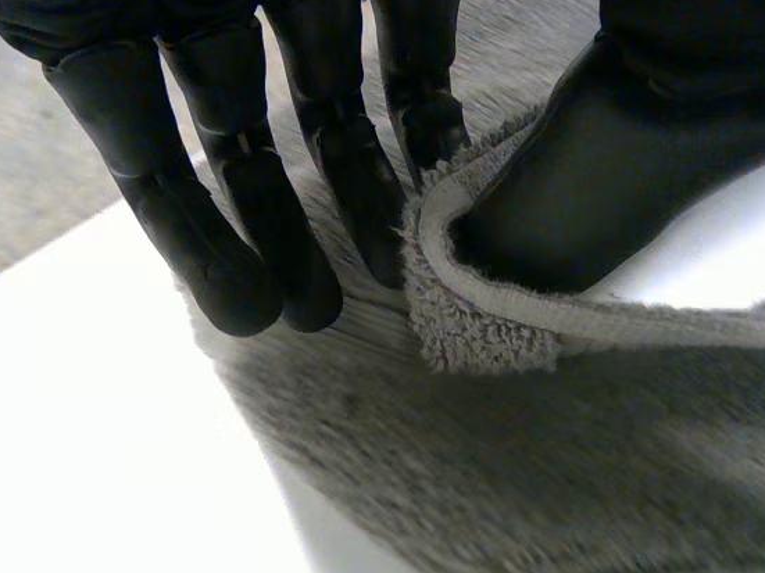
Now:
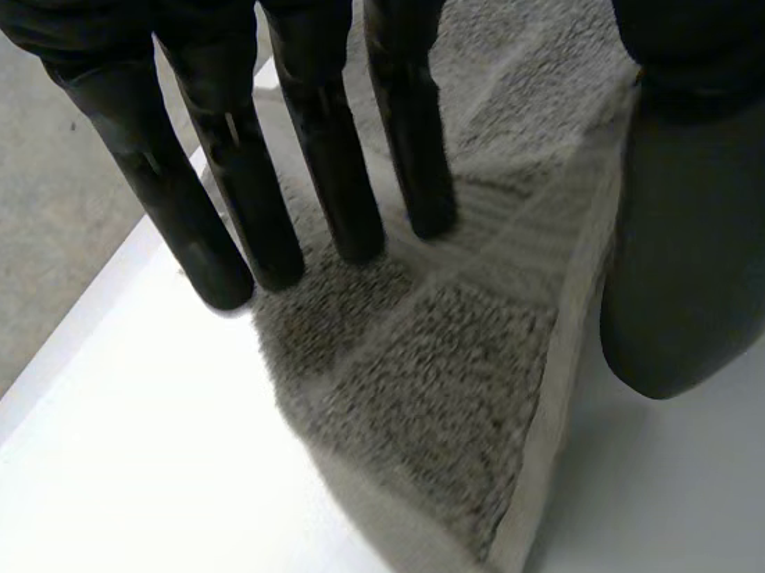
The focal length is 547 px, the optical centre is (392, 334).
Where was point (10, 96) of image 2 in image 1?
out of view
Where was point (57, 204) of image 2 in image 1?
[3, 181]
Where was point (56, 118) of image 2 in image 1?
[30, 100]
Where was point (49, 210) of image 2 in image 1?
out of view
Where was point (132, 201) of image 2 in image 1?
[84, 201]
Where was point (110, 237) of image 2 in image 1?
[48, 228]
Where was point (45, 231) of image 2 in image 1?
out of view
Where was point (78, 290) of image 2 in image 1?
out of view
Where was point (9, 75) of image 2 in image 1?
out of view
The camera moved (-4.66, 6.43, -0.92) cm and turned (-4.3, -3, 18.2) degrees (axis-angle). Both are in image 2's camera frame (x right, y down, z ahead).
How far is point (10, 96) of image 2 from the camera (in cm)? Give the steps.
Same point in image 1: out of view, so can't triangulate
Depth ≈ 50.2 cm
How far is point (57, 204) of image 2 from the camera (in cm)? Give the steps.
Same point in image 1: (3, 181)
Lens distortion: small
With the camera's turn undone = (3, 181) rotated by (4.3, 3, -18.2) degrees = (5, 266)
Shift in y = 266 - 204 = 62 px
Pixels from centre = 266 - 334 = -68 px
Depth = (focal length × move down - pixels from centre × move ahead) / shift = (547 × 6.43 - (-68) × (-0.92)) / 62 = (3517.21 - 62.56) / 62 = 3454.65 / 62 = 55.7 cm
